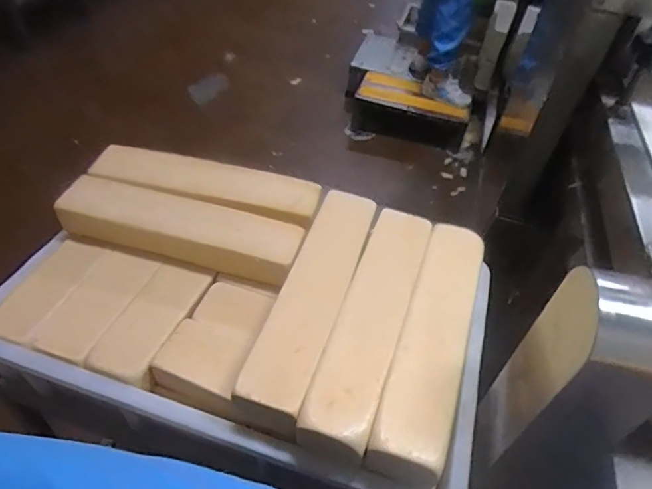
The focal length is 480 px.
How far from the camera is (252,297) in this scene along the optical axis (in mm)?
675

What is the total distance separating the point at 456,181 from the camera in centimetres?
207.9

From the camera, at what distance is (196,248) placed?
684 millimetres

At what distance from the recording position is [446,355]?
1.798 feet

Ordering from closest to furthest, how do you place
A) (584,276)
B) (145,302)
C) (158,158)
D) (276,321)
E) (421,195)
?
(584,276) < (276,321) < (145,302) < (158,158) < (421,195)

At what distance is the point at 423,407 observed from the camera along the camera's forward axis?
50.6 cm

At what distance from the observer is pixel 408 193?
207.7 centimetres

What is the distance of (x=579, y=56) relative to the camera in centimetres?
72.6

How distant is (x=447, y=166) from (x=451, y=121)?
0.840 ft

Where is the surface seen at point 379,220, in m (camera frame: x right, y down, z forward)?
(0.078, -0.036, 0.703)

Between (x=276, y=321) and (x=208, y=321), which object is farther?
(x=208, y=321)

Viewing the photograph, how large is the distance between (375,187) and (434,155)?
30.9cm

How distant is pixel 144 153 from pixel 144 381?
38.8cm

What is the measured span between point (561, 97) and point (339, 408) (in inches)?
24.29

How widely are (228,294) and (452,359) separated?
31.7 cm

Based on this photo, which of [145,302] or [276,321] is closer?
[276,321]

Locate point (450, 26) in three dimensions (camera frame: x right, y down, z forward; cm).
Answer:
(53.0, -92.6, 204.2)

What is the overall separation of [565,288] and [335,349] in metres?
0.25

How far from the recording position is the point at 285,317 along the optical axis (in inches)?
22.67

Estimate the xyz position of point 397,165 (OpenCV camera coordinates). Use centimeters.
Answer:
(32.5, -36.3, 219.7)

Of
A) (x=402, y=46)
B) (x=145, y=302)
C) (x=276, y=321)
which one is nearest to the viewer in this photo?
(x=276, y=321)

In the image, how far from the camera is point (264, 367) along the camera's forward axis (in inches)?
21.05

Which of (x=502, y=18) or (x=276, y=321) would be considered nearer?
(x=276, y=321)
